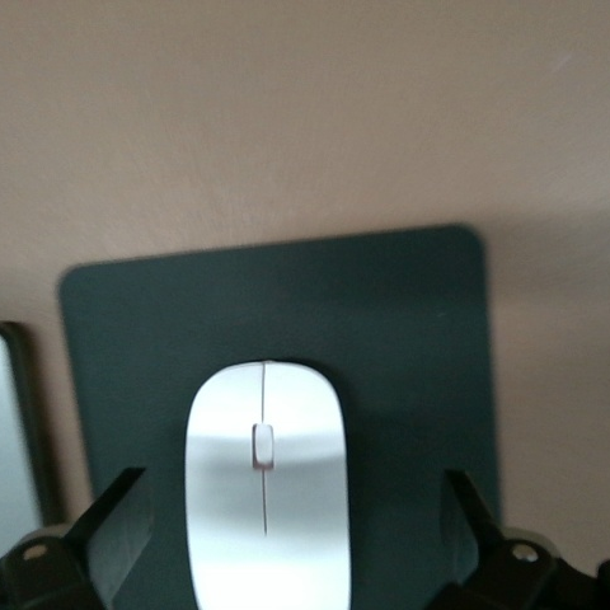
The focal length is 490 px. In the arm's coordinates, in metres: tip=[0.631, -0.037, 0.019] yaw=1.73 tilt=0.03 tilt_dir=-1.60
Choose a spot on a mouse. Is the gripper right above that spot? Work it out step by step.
Mouse: at (264, 479)
Going straight down, the gripper lands at: (295, 496)
Gap right in the picture ≈ -0.010 m
Gap up in the picture ≈ 0.006 m
Picture right, in the arm's axes = (cos(yaw), sin(yaw)) = (cos(1.73), sin(1.73)) = (-0.159, 0.987)
Picture up, in the arm's axes = (-sin(yaw), cos(yaw)) = (-0.987, -0.159)
Move = gap right × picture right + gap up × picture up = -0.010 × (-0.159, 0.987) + 0.006 × (-0.987, -0.159) = (-0.004, -0.011) m
New position = tip + move = (0.631, -0.037) + (-0.004, -0.011) = (0.627, -0.048) m
Length of the move = √((-0.004)² + (-0.011)²) = 0.012 m
Lined up (within 0.02 m)? 0.012 < 0.02, so yes
